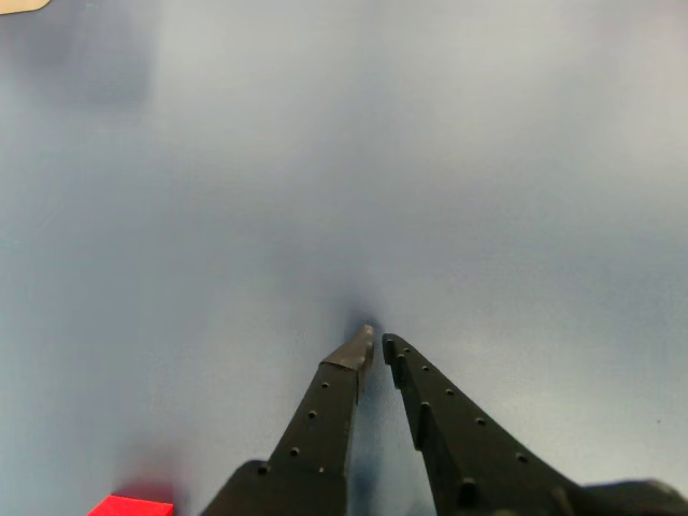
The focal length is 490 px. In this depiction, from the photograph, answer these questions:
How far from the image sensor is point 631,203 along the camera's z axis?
14.7 centimetres

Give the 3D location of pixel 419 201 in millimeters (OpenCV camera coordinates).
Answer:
(26, -13, 147)

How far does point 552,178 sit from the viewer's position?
14.8 centimetres

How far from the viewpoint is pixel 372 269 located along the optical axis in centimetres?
14.5

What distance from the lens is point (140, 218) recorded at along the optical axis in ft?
0.479

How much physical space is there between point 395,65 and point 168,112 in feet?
0.250

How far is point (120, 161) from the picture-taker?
0.486 ft

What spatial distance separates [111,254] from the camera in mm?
145

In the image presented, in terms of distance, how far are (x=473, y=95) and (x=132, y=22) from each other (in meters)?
0.125

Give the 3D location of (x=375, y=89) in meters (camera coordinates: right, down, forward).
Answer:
(0.013, -0.049, 0.151)

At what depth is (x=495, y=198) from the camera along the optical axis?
147mm

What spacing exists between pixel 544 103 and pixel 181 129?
0.401 ft

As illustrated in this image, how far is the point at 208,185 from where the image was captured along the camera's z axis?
14.7cm

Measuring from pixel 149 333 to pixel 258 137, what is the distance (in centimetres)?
7.0

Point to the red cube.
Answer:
(131,505)
